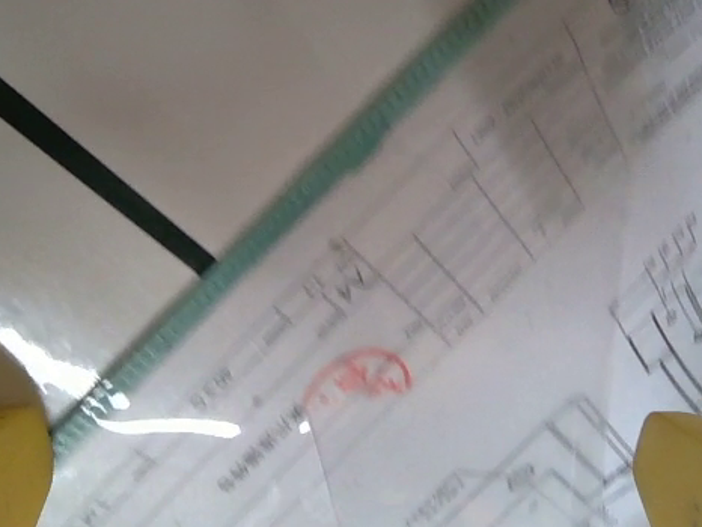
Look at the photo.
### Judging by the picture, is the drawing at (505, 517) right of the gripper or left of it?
right

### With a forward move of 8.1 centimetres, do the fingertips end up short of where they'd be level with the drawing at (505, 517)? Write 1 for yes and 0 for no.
0

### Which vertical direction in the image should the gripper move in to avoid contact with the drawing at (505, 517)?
up

